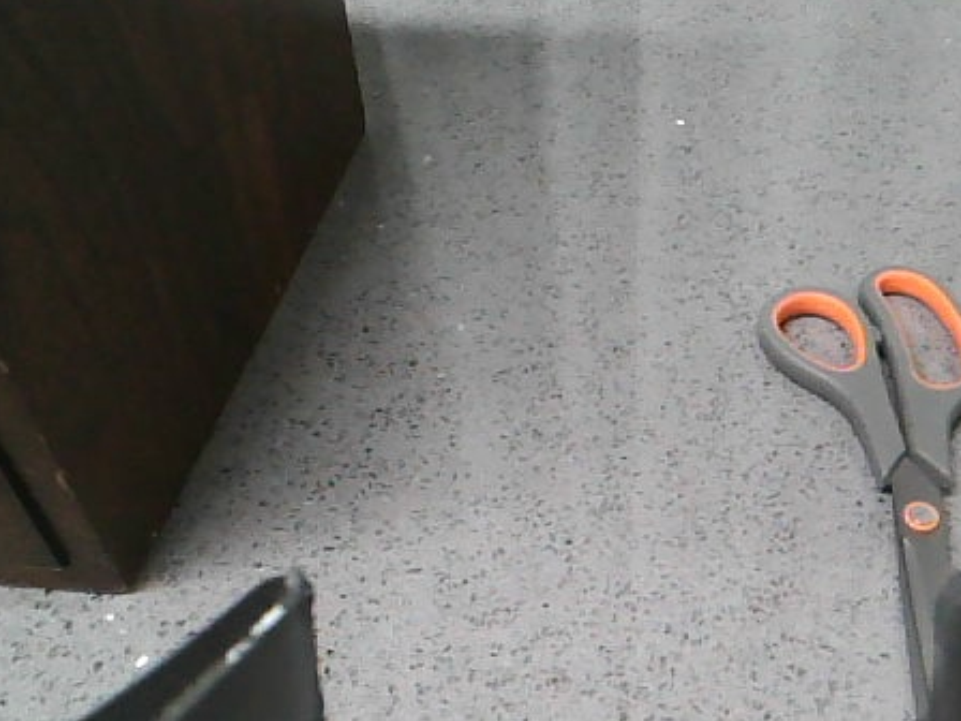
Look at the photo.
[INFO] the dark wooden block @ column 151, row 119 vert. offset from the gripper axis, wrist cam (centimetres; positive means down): -3.0
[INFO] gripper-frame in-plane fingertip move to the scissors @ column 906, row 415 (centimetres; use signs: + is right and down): (+9.3, +7.0)
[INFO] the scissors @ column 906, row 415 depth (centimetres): 35.2
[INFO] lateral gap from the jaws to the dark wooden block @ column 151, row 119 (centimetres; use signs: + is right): -13.2
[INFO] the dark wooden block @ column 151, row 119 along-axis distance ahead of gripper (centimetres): 20.1
